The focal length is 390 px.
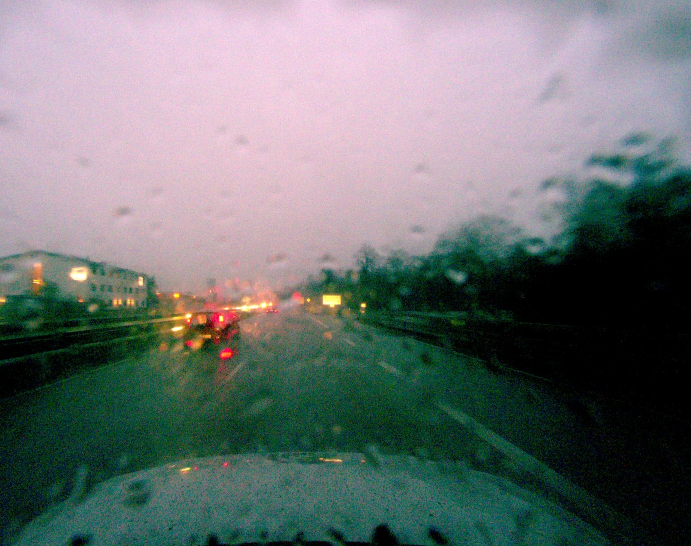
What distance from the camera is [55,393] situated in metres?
6.27

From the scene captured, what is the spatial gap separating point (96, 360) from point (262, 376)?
5.75 metres

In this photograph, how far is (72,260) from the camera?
62.6 m

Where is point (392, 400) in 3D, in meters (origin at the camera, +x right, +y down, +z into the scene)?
(0.72, 1.99, 6.27)

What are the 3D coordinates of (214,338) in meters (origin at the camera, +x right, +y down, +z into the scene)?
(-4.20, 2.06, 12.12)

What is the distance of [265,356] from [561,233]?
23490 millimetres

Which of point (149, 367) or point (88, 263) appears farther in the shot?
point (88, 263)

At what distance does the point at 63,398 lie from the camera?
19.6 ft

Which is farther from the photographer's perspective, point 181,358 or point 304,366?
point 181,358

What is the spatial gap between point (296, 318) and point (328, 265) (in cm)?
1039

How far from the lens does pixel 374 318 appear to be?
72064 mm

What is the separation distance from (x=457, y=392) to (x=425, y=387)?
59 cm

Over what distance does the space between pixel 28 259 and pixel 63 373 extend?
70893 millimetres

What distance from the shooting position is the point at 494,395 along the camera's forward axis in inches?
275

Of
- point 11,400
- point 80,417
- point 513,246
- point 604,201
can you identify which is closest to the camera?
point 80,417

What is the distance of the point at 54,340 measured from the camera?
30.0 feet

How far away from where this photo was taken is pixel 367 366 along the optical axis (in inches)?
380

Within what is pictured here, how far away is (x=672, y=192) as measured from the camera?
21.1 m

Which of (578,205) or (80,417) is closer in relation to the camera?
(80,417)

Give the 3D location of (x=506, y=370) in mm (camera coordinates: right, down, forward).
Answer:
(3915, 2403, 10207)

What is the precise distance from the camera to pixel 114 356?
11.4m

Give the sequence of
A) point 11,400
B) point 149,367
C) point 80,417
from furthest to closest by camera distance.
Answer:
point 149,367
point 11,400
point 80,417

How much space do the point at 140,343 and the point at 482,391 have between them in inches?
484
